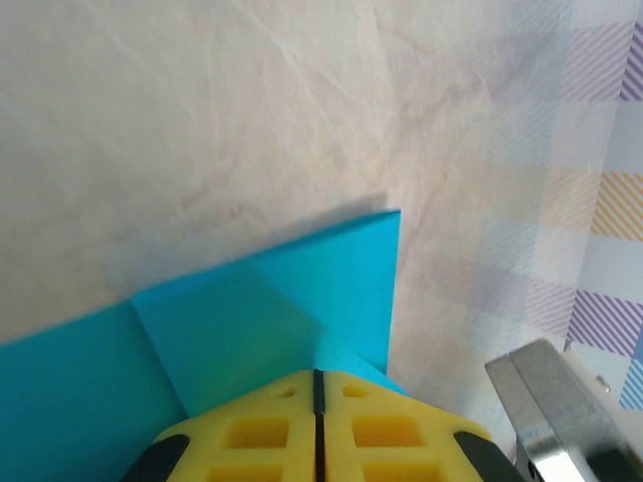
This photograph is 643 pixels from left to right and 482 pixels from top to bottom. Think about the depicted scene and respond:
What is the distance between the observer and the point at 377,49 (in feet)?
0.295

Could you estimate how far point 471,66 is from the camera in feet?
0.426

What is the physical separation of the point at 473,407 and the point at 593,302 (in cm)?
46.3

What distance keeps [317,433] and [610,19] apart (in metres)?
0.372

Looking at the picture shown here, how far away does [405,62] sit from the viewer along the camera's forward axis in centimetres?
10.0

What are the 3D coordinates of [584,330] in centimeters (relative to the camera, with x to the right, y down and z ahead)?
(40.6, 13.4, 59.0)

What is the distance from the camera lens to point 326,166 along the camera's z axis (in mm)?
85

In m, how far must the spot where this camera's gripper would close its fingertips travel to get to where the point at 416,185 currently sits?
0.065

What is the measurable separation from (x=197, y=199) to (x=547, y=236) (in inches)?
11.46

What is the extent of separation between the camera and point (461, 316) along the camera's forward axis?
0.178 metres

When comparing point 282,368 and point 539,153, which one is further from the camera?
point 539,153

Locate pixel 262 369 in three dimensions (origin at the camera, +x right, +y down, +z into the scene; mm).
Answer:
(-11, 25, 79)

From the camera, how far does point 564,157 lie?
0.898 ft

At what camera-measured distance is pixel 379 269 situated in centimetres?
9.8

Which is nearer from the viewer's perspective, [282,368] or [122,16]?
[122,16]

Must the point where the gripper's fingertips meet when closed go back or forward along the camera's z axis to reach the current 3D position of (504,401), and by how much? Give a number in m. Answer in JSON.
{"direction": "forward", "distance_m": 0.030}

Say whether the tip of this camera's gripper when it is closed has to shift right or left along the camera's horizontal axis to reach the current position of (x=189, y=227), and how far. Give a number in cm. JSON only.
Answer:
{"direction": "left", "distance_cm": 2.1}

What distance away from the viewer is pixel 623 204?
0.512 metres

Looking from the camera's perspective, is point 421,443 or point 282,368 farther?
point 282,368

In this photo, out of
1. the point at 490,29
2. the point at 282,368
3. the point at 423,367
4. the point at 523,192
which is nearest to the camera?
the point at 282,368

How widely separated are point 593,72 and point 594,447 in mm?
293

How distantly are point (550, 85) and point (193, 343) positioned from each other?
0.225 metres

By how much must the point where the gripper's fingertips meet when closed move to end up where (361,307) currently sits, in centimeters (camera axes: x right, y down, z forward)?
(1.0, -1.9, 0.4)

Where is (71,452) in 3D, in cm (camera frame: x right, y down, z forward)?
(-3.5, 3.1, 5.7)

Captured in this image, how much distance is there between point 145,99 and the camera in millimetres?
54

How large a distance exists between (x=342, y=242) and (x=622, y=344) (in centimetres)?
66.3

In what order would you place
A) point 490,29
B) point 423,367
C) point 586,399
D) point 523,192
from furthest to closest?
point 523,192 > point 423,367 > point 490,29 > point 586,399
